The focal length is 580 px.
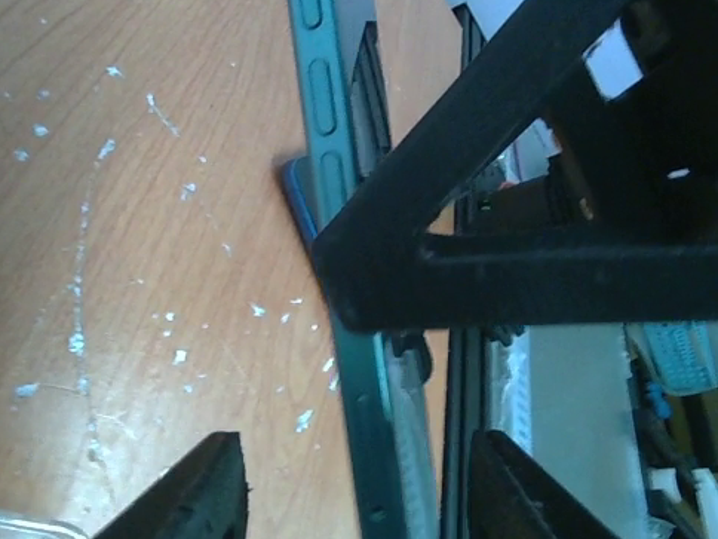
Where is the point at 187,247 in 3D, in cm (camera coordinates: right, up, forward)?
(-6.8, 0.9, 23.0)

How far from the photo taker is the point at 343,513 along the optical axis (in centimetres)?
26.7

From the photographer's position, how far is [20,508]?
157mm

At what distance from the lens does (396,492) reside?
0.296 ft

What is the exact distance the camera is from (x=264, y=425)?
24.0cm

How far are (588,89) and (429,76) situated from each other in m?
0.444

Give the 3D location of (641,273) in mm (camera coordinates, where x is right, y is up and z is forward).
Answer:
(35, -1, 72)

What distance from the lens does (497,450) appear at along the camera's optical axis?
8.4 cm

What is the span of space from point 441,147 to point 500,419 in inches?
15.27

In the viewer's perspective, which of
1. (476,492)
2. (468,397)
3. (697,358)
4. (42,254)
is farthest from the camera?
(697,358)

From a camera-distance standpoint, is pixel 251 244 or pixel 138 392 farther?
pixel 251 244

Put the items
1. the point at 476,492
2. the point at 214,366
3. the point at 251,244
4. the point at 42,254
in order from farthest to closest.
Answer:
the point at 251,244 → the point at 214,366 → the point at 42,254 → the point at 476,492

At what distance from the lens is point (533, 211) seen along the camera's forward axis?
18.13 inches

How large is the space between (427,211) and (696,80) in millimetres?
41

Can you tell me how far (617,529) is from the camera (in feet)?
2.024

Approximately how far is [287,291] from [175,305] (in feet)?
0.217

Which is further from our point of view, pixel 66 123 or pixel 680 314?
pixel 66 123

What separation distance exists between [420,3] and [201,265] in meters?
0.419

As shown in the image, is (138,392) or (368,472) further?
(138,392)

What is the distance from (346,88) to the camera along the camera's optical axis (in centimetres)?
8.9

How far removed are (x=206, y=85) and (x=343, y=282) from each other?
212 mm

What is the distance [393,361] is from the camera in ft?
0.314

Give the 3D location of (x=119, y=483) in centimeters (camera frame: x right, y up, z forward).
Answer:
(-7.5, -6.7, 18.2)
